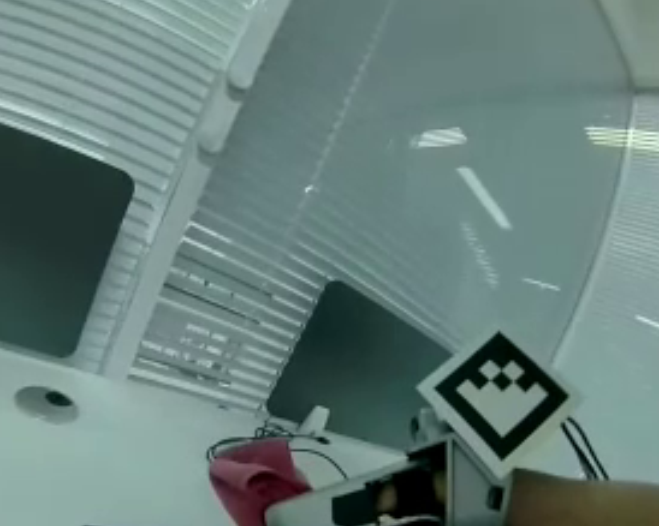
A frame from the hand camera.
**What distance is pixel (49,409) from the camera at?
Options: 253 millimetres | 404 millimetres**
253 millimetres

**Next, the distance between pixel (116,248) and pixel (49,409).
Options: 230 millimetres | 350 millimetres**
230 millimetres

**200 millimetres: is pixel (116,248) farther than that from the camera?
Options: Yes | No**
Yes

